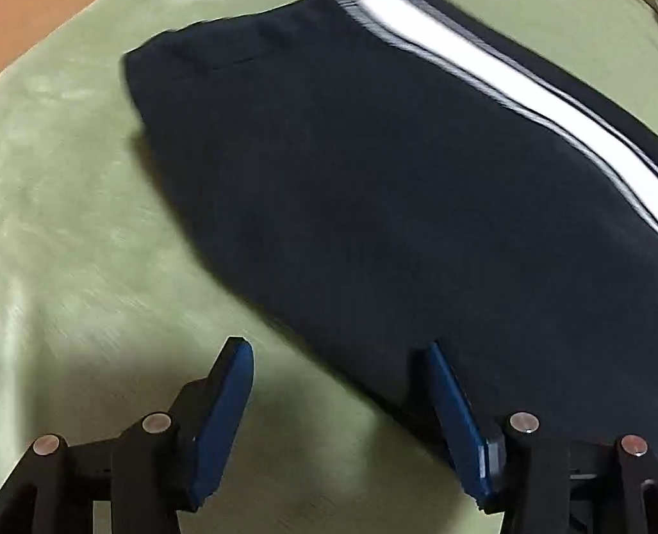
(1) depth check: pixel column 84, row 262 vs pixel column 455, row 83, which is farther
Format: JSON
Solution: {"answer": "pixel column 455, row 83"}
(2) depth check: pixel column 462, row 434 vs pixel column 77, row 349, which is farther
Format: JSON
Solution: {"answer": "pixel column 77, row 349"}
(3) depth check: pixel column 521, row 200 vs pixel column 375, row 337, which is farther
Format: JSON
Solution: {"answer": "pixel column 521, row 200"}
